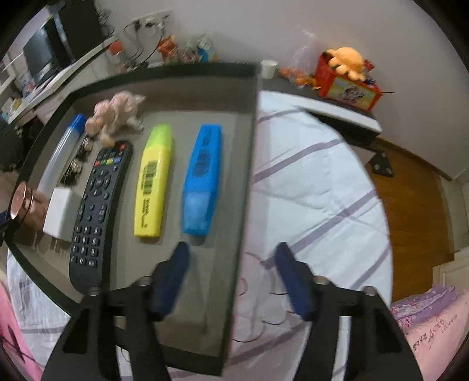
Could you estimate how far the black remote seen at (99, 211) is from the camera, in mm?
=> 122 mm
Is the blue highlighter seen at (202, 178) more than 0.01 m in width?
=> yes
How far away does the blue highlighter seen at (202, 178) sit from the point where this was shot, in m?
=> 0.129 m
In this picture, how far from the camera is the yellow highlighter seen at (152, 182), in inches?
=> 5.2 in
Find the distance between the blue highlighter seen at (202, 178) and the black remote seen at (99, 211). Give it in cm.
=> 9.3 cm
